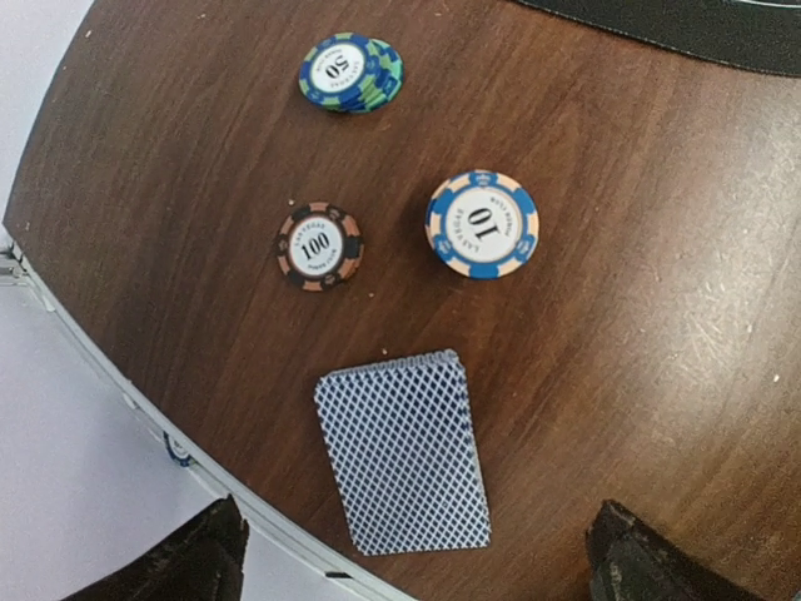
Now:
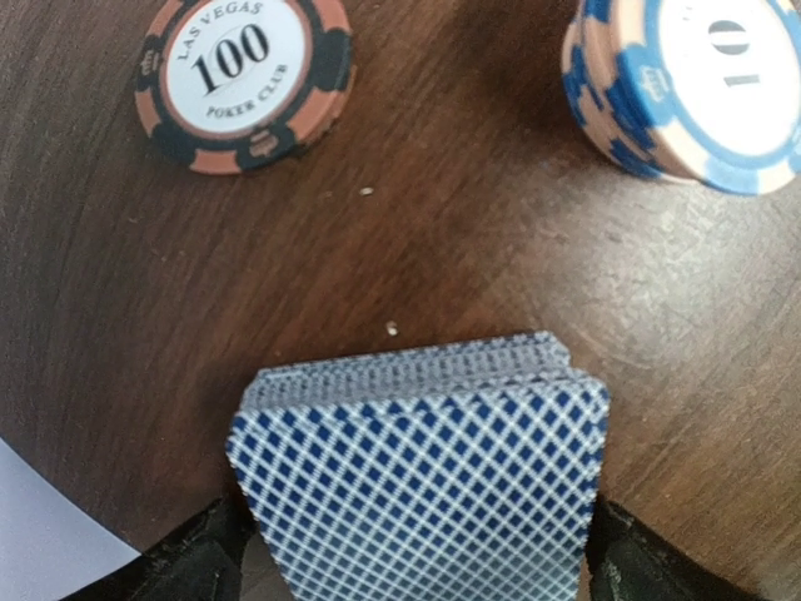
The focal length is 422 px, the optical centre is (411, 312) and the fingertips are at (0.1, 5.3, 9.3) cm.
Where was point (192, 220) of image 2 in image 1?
[302, 309]
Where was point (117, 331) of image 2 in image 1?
[265, 358]
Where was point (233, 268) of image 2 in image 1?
[320, 328]
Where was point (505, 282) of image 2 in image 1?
[429, 328]
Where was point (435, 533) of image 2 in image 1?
[397, 432]
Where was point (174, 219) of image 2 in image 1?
[295, 308]
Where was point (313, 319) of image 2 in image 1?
[353, 348]
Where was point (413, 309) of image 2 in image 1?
[392, 342]
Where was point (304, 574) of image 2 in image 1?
[341, 462]
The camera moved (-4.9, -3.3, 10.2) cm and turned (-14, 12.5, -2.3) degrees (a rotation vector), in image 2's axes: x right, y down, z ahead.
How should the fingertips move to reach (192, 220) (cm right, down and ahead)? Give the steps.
In image 1: (302, 309)
Lens distortion: too large to triangulate
Depth by eye ≈ 7.4 cm
Right of the camera ≈ -4.3 cm
Down from the camera ≈ -1.8 cm
Offset = (right, down, depth) - fingertips = (-4.3, -1.8, 7.4) - (0.1, 5.3, 9.3) = (-4.4, -7.1, -1.9) cm
Between the fingers? no
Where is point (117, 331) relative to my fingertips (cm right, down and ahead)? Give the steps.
In image 1: (265, 358)
Lens distortion: noticeable, but triangulation still works here
Without the rotation = (265, 358) rotated by (14, -12.5, 2.3) degrees = (150, 245)
Disparity in y = 245 - 331 = -86 px
Pixels from centre = 245 - 312 = -67 px
Depth = (focal length * move down - pixels from centre * move ahead) / disparity = (422 * (-3.3) - (-67) * 10.2) / (-86) = (-1392.6 - (-683.4)) / (-86) = -709.2 / (-86) = 8.2 cm
Right of the camera ≈ -6.9 cm
Down from the camera ≈ 0.4 cm
Offset = (right, down, depth) - fingertips = (-6.9, 0.4, 8.2) - (0.1, 5.3, 9.3) = (-7.0, -4.9, -1.1) cm
Between the fingers? no
